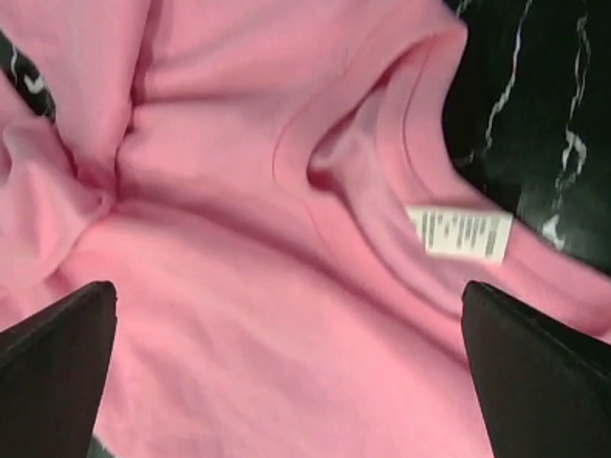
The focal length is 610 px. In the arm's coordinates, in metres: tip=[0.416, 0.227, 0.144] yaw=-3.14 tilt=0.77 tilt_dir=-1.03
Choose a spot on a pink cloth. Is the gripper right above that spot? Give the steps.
Pink cloth: pixel (245, 61)
Spot straight below the gripper: (406, 209)
Gap right in the picture ≈ -0.080 m
Gap up in the picture ≈ 0.058 m
Picture right, in the arm's axes = (cos(yaw), sin(yaw)) = (cos(-3.14), sin(-3.14)) = (-1.000, -0.002)
Picture up, in the arm's axes = (-sin(yaw), cos(yaw)) = (0.002, -1.000)
Move = gap right * picture right + gap up * picture up = -0.080 * (-1.000, -0.002) + 0.058 * (0.002, -1.000) = (0.080, -0.058) m
Target = tip + move = (0.416, 0.227) + (0.080, -0.058) = (0.496, 0.169) m
Distance to move = sqrt(0.080^2 + (-0.058)^2) = 0.099 m
Lined up (within 0.02 m)? 0.099 >= 0.02, so no
